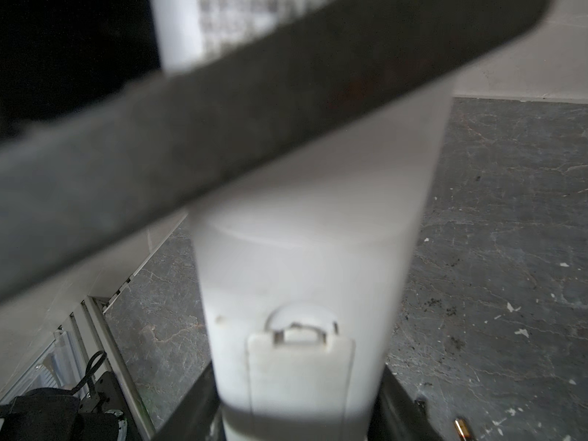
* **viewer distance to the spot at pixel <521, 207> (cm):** 31.6
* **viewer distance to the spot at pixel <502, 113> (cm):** 40.4
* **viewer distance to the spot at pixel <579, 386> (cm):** 21.9
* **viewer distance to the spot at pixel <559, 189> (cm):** 31.1
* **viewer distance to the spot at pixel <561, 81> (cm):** 38.1
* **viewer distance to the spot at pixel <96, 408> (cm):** 39.3
